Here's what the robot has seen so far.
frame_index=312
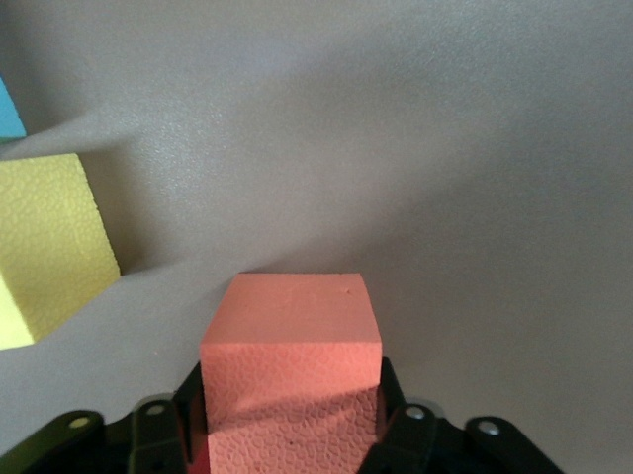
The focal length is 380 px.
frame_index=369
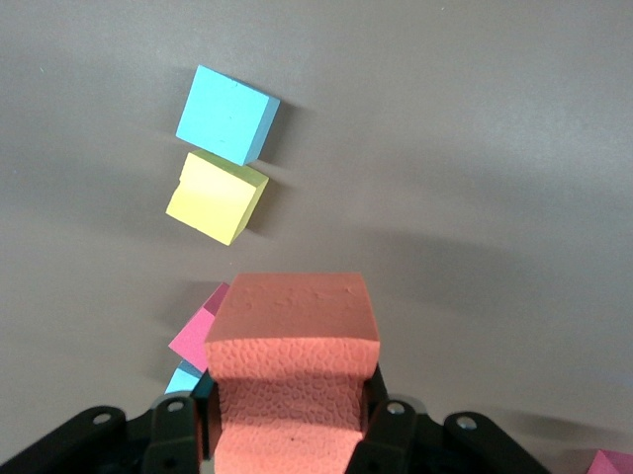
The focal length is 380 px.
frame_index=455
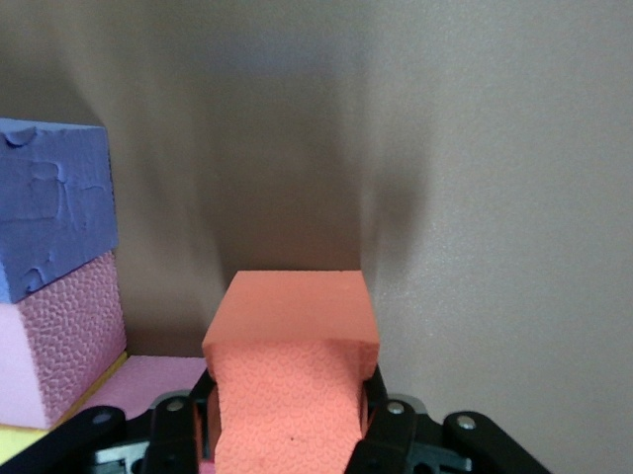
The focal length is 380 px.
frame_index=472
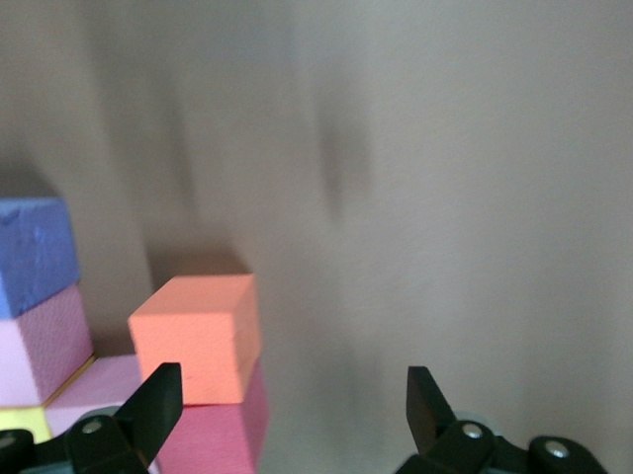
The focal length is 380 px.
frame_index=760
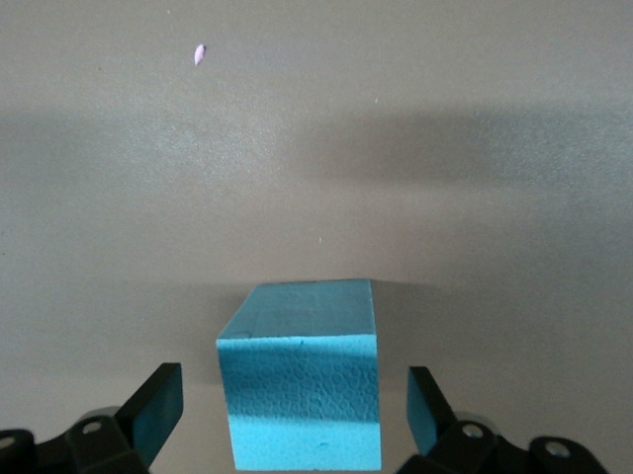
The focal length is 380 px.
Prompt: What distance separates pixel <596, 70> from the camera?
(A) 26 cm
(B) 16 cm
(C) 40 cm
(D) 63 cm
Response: B

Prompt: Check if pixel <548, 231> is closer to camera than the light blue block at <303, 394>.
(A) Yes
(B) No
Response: B

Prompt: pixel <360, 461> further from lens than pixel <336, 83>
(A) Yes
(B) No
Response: B

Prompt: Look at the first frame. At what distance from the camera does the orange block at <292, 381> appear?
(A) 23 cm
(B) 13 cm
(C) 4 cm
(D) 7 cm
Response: B

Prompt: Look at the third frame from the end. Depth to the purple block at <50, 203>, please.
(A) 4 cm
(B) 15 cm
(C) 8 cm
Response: B

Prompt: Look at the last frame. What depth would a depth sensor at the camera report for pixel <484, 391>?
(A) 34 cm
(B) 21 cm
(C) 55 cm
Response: B

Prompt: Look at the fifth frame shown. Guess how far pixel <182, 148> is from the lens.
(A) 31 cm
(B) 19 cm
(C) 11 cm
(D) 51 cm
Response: B

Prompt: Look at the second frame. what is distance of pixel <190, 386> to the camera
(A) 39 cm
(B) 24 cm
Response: A

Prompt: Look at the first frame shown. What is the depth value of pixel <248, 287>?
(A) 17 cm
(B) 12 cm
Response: A

